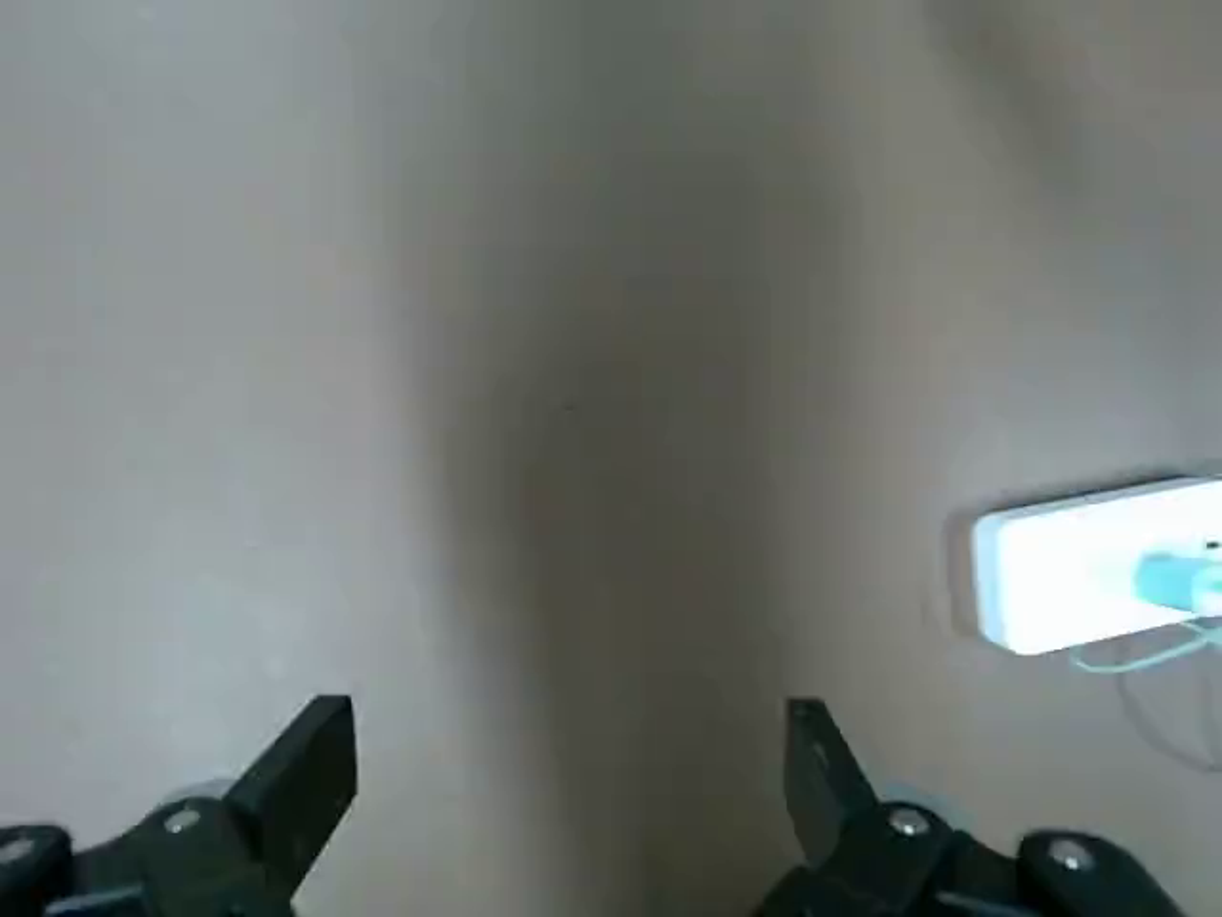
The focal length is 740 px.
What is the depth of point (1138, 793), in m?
0.509
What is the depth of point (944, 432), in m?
0.467
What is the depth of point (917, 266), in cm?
45.6
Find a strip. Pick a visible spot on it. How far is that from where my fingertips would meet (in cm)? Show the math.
Where the fingertips would meet: pixel (575, 709), depth ≈ 15.6 cm
Strip: pixel (1096, 566), depth ≈ 46.3 cm
Ahead = object depth - fingertip depth = 46.3 - 15.6 = 30.7 cm
Right of the fingertips ≈ 31.2 cm
Down from the fingertips ≈ 1.1 cm
Straight-line distance = √(ahead² + right² + down²) = √(30.7² + 31.2² + 1.1²) = 43.8 cm
